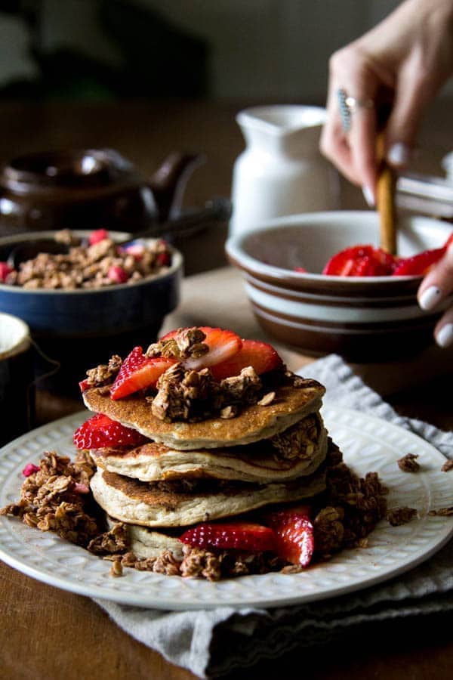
Prompt: How wide is the white ceramic pitcher, for grasping purposes?
a) 10.3 centimeters
b) 20.3 centimeters
Response: a

Prompt: Whats the length of the pancake at (212, 428)
a) 11.1 centimeters
b) 22.7 centimeters
Response: a

Prompt: How long does the sliced strawberry at (231, 536) measure from end to end?
a) 13.7 centimeters
b) 4.6 centimeters
c) 9.5 centimeters
d) 6.6 centimeters
Response: b

Prompt: Give an estimate of the overall length of the stack of pancakes.
a) 23.6 centimeters
b) 5.9 centimeters
c) 11.8 centimeters
Response: c

